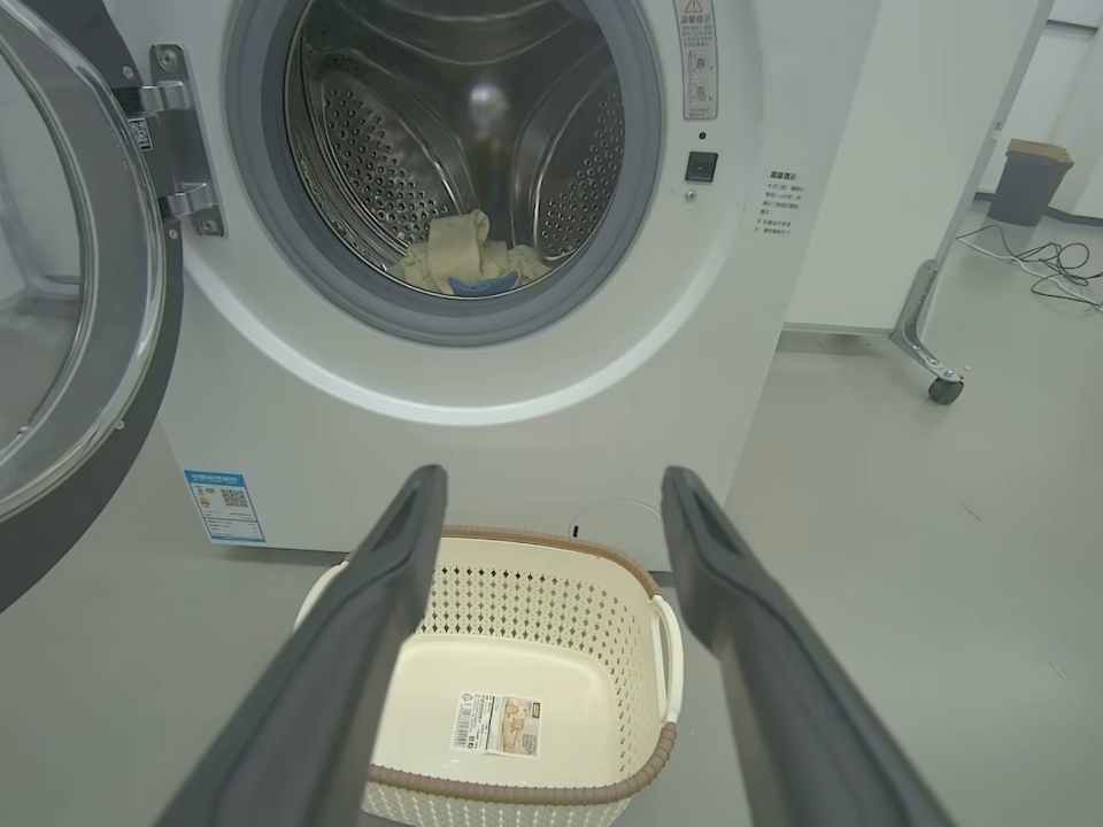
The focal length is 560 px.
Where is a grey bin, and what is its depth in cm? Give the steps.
Location: (1033, 182)
Edges: (1002, 175), (1055, 192)
Size in the image = sqrt((1055 - 1002)**2 + (192 - 175)**2) = 56 px
True size ~ 25.2 cm
Distance = focal length * true size / size in the image = 560 * 25.2 / 56 = 252.0 cm
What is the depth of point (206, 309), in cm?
47.9
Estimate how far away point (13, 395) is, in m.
0.309
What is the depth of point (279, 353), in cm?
51.2
